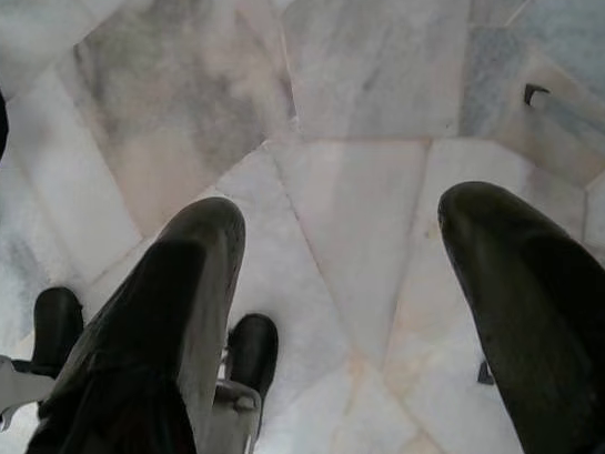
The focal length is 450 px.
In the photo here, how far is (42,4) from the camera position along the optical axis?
67.1 centimetres

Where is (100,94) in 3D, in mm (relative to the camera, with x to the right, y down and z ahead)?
(-305, -199, 663)

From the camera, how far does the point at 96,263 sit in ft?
2.154

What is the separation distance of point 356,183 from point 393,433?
0.358 metres

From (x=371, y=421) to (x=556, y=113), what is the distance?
1.652 feet

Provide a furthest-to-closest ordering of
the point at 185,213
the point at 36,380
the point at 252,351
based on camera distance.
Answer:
1. the point at 252,351
2. the point at 36,380
3. the point at 185,213

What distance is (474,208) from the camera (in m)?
0.091

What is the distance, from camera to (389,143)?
0.650 metres

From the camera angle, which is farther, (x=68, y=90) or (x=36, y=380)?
(x=68, y=90)

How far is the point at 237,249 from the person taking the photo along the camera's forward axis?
0.304ft

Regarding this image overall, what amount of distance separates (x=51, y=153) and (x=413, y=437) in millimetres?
674

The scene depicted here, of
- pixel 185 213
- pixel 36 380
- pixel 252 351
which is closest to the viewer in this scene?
pixel 185 213

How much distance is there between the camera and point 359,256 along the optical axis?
650 millimetres

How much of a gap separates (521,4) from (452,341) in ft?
1.625

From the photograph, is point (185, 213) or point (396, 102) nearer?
point (185, 213)

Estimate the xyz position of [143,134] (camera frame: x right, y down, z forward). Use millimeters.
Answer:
(-237, -137, 659)

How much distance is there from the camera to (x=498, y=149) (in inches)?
25.53

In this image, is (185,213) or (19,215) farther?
(19,215)

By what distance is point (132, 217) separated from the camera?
25.87 inches

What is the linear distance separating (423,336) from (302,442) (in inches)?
9.04

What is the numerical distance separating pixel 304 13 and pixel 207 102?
19.4cm

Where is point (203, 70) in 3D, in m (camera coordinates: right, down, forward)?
(-0.147, -0.232, 0.658)

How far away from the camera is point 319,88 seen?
65.2cm
